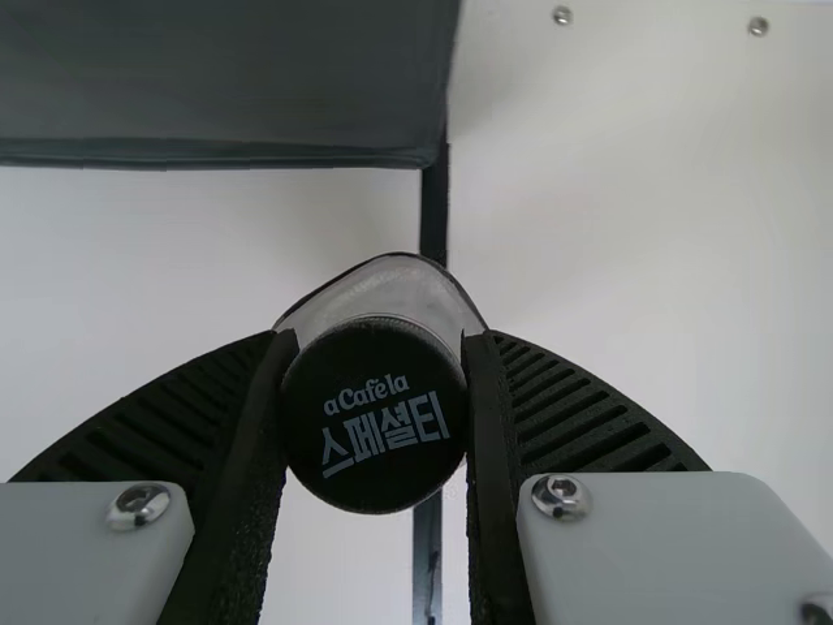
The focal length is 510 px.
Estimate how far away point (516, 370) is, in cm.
10.2
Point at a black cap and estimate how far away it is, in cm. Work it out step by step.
Pixel: (374, 404)
Edges: (374, 318), (374, 512)
Size in the image = 512 - 318 = 194 px
True size ≈ 3.9 cm
Depth = focal length * true size / size in the image = 510 * 3.9 / 194 = 10.3 cm
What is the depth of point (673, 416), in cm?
33.1
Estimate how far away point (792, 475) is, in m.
0.332
